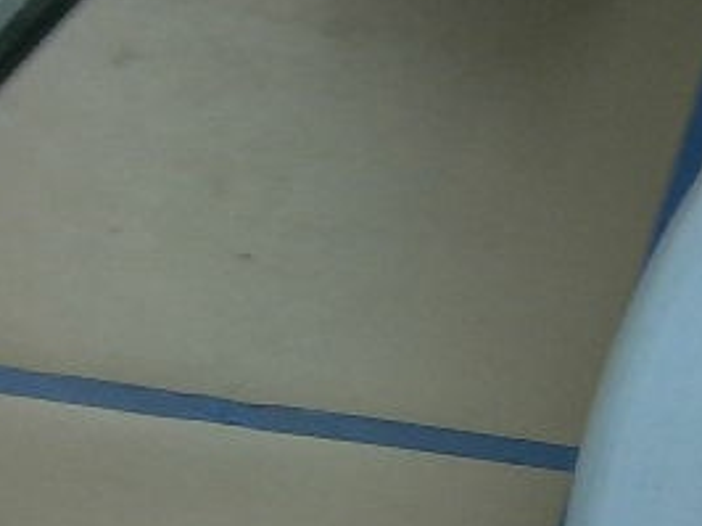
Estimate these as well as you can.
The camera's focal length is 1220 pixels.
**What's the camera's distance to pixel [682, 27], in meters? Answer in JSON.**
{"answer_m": 0.355}

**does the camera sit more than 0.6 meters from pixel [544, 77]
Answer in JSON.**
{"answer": false}

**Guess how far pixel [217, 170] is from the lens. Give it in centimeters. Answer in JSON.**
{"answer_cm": 37.0}

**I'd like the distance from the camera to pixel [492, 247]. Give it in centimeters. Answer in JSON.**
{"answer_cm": 38.2}

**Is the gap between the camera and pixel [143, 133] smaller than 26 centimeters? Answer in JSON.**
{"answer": false}

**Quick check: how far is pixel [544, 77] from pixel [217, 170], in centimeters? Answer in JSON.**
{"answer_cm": 10.2}

